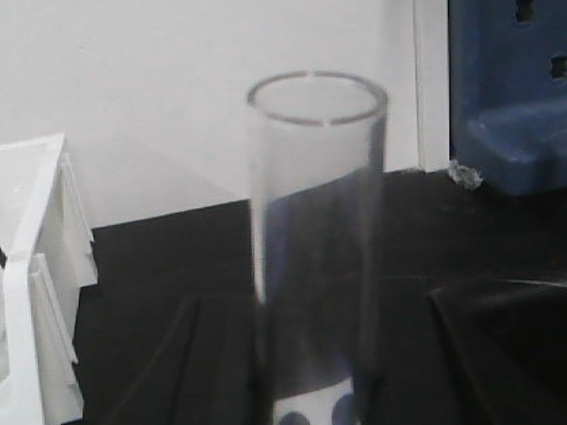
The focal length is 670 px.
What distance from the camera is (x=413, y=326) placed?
0.098 metres

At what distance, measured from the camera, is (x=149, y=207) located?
60.2cm

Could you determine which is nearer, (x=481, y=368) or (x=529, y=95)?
(x=481, y=368)

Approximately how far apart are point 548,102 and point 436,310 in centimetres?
53.8

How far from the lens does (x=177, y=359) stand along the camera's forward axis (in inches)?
3.73

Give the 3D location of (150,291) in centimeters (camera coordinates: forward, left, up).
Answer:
(49.9, 9.6, -5.8)

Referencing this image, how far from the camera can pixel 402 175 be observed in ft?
2.013

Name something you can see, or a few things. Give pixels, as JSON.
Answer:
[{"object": "clear glass test tube", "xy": [315, 268]}]

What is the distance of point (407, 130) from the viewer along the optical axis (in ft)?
1.997

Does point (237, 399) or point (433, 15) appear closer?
point (237, 399)

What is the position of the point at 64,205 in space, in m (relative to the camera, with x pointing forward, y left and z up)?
(0.474, 0.152, 0.006)

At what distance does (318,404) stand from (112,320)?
0.398 metres

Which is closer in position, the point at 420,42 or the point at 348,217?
the point at 348,217

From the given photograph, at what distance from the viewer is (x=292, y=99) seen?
0.305 feet

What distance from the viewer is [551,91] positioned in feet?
1.912

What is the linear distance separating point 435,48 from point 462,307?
24.0 cm

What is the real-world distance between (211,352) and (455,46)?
1.682 ft

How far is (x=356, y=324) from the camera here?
0.305 ft
